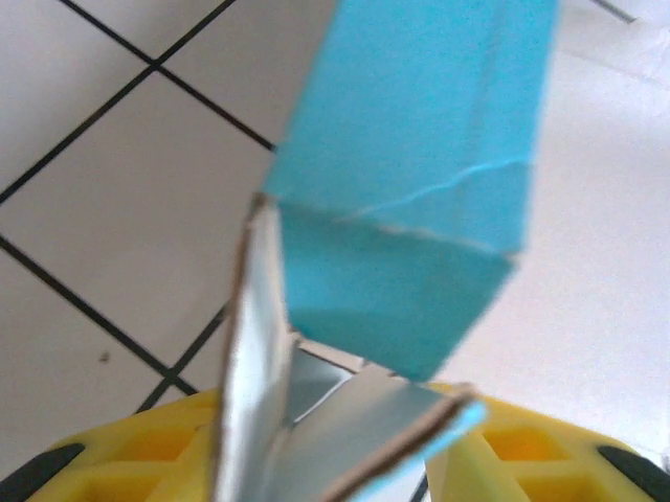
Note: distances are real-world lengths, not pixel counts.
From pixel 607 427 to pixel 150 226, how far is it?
20.5cm

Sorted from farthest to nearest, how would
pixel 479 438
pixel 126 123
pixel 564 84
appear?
1. pixel 564 84
2. pixel 126 123
3. pixel 479 438

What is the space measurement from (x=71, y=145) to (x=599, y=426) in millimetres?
250

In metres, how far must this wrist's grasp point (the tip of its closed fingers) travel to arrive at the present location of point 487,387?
0.097

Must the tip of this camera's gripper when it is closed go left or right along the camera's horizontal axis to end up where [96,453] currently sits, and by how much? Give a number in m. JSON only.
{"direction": "left", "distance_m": 0.037}

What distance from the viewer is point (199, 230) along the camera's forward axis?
17.2 cm

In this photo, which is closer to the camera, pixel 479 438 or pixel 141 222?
pixel 479 438

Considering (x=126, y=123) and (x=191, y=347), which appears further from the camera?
(x=126, y=123)

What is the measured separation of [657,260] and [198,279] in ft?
0.686

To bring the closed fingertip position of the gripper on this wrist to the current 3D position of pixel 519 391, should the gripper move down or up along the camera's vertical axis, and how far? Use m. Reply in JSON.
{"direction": "down", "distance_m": 0.022}

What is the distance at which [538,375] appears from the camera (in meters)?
0.170

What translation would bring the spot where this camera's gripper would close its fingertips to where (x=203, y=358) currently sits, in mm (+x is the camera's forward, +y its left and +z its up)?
(63, 51, -6)

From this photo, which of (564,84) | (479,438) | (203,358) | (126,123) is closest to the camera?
(479,438)

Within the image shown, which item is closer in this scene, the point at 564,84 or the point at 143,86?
the point at 143,86

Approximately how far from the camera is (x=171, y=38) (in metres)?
0.197

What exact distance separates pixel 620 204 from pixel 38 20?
0.953 ft

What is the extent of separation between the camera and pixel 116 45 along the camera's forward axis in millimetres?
193

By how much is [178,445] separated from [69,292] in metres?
0.117

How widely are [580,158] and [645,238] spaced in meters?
0.049

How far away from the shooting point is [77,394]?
0.487ft

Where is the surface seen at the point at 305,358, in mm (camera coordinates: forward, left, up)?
(158, 11, -40)

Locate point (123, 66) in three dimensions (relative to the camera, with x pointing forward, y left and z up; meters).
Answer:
(0.190, 0.097, 0.087)

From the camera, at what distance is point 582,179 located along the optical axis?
0.662 ft

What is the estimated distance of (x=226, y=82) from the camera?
0.636 feet

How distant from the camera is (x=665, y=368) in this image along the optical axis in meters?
0.178

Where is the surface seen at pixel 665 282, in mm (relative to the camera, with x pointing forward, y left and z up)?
(190, -154, -14)

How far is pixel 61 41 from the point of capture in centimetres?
19.0
